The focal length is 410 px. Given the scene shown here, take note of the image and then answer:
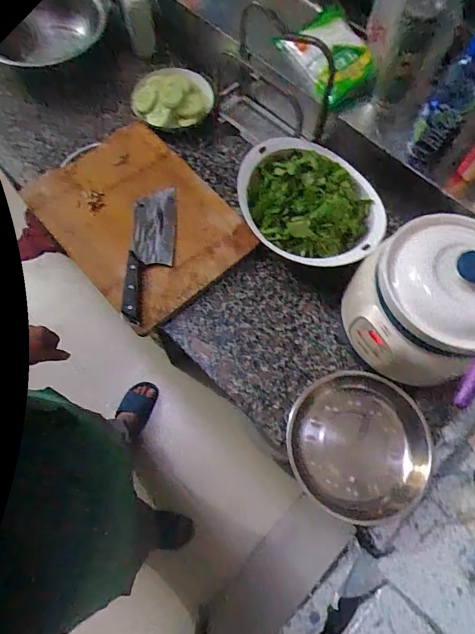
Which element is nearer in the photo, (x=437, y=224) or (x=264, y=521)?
(x=437, y=224)

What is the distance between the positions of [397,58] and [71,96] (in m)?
0.67

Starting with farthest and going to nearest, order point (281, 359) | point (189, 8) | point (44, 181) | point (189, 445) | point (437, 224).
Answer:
point (189, 445)
point (189, 8)
point (44, 181)
point (281, 359)
point (437, 224)

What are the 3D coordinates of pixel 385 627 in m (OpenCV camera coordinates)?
(0.212, 0.443, 0.582)

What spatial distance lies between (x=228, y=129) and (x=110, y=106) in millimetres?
266

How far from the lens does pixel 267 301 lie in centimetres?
75.9

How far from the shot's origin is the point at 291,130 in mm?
864

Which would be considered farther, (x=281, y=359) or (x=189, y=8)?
(x=189, y=8)

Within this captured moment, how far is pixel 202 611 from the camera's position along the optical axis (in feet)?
4.09

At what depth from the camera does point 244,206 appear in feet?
2.32

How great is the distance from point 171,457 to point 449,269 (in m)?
1.10

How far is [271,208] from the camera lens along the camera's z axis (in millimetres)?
704

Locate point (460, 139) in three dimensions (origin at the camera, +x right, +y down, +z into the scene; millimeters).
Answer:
(370, -294, 673)

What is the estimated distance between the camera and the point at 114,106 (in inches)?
35.09

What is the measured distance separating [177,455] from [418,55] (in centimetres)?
124.1

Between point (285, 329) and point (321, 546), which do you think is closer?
point (285, 329)

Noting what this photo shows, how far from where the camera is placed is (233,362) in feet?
2.35

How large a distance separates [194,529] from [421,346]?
1.07 metres

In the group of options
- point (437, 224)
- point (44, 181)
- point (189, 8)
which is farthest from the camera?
point (189, 8)

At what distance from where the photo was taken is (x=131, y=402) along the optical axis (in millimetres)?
1387

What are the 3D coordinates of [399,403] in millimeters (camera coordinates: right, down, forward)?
(272, 146, 684)

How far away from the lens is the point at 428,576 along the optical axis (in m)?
0.63

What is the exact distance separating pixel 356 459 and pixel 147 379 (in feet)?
2.89
